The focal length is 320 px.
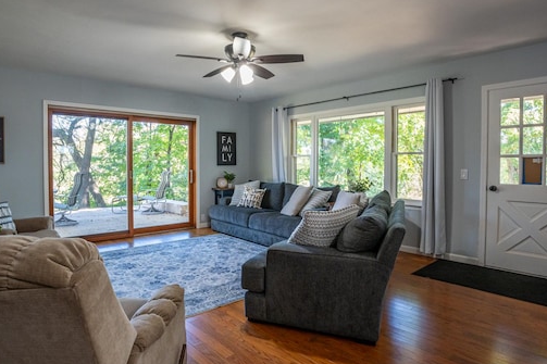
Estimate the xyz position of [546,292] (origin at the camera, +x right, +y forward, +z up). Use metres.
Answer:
(2.60, 3.29, -1.06)

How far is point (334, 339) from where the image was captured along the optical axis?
2369 mm

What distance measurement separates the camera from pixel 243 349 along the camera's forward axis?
221 centimetres

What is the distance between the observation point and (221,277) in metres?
3.48

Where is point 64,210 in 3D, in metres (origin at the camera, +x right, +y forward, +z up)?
(-3.20, 4.79, -0.43)

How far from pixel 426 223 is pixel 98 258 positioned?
426 cm

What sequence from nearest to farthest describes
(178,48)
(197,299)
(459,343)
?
(459,343) < (197,299) < (178,48)

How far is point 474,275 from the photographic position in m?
3.73

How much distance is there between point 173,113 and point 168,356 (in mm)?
4878

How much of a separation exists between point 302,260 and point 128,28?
2.62m

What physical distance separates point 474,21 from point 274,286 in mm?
2915

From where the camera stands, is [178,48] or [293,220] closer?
[178,48]

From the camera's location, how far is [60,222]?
4.81 m

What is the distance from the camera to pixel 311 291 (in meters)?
2.40

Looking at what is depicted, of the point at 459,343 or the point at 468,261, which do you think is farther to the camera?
the point at 468,261

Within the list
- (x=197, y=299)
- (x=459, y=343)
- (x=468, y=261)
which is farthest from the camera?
(x=468, y=261)

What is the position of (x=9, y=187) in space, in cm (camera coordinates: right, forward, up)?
(-356, 417, -7)

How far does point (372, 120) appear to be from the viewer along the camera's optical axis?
5.07m

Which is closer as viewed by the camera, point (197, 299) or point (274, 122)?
point (197, 299)

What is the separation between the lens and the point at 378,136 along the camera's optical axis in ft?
16.4

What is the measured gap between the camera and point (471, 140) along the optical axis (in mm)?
4115

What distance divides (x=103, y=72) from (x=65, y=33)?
4.63 ft

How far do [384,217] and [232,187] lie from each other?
4072mm
